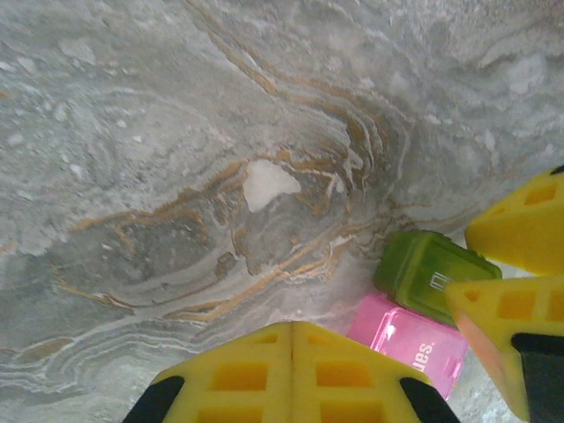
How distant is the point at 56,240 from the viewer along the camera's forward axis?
0.371 feet

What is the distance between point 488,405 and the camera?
16.6 centimetres

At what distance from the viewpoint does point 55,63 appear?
4.32 inches

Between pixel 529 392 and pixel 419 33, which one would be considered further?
pixel 419 33

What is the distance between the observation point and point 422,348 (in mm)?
126

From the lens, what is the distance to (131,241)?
0.119 metres

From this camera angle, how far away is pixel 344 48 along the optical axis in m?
0.135

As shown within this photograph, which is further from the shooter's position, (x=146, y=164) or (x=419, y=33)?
(x=419, y=33)

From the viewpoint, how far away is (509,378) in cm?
9.1

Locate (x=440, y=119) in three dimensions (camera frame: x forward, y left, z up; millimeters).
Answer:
(149, -67, 40)

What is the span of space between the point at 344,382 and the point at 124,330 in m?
0.087

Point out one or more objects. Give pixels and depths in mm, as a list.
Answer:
- bench [175,175]: 122 mm
- pill case [411,339]: 126 mm

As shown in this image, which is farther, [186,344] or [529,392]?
[186,344]

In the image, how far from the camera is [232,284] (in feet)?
0.425

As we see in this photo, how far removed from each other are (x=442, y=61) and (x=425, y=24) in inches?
0.67

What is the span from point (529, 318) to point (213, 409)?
3.58 inches

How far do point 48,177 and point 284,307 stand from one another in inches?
3.68

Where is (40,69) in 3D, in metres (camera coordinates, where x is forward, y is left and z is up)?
(0.109, 0.078, 0.046)
